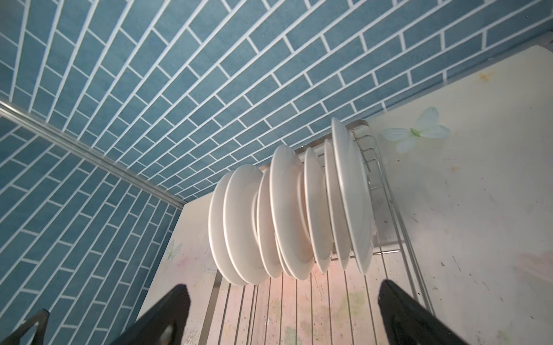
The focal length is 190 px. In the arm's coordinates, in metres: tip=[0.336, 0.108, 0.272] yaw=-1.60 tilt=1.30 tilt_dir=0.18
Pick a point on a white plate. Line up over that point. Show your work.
White plate: at (240, 197)
Spot straight below the gripper: below the image
Offset right in the image ≈ -0.108 m
Offset up in the image ≈ 0.146 m
Image right, in the arm's axes = (cos(yaw), sin(yaw)) = (cos(-1.60), sin(-1.60)) = (-0.029, -1.000)
Image up, in the arm's axes = (-sin(yaw), cos(yaw)) = (1.000, -0.029)
Move = offset right · image right + offset up · image up = -0.108 · (-0.029, -1.000) + 0.146 · (1.000, -0.029) = (0.149, 0.104) m
New position = tip + move = (0.336, 0.108) + (0.149, 0.104) = (0.485, 0.212) m
Length of the move = √(0.149² + 0.104²) = 0.182 m
Lined up before moving (within 0.02 m)? 0.182 ≥ 0.02, so no
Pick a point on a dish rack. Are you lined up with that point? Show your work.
Dish rack: at (323, 309)
Spot straight below the gripper: below the image
Offset right in the image ≈ -0.101 m
Offset up in the image ≈ 0.051 m
Image right, in the arm's axes = (cos(yaw), sin(yaw)) = (cos(-1.60), sin(-1.60)) = (-0.029, -1.000)
Image up, in the arm's axes = (-sin(yaw), cos(yaw)) = (1.000, -0.029)
Move = offset right · image right + offset up · image up = -0.101 · (-0.029, -1.000) + 0.051 · (1.000, -0.029) = (0.054, 0.100) m
New position = tip + move = (0.336, 0.108) + (0.054, 0.100) = (0.390, 0.208) m
Length of the move = √(0.054² + 0.100²) = 0.114 m
Lined up (within 0.02 m)? 0.114 ≥ 0.02, so no
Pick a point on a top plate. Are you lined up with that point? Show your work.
Top plate: at (216, 233)
Spot straight below the gripper: below the image
Offset right in the image ≈ -0.149 m
Offset up in the image ≈ 0.107 m
Image right, in the arm's axes = (cos(yaw), sin(yaw)) = (cos(-1.60), sin(-1.60)) = (-0.029, -1.000)
Image up, in the arm's axes = (-sin(yaw), cos(yaw)) = (1.000, -0.029)
Move = offset right · image right + offset up · image up = -0.149 · (-0.029, -1.000) + 0.107 · (1.000, -0.029) = (0.111, 0.146) m
New position = tip + move = (0.336, 0.108) + (0.111, 0.146) = (0.447, 0.254) m
Length of the move = √(0.111² + 0.146²) = 0.183 m
Lined up (within 0.02 m)? 0.183 ≥ 0.02, so no
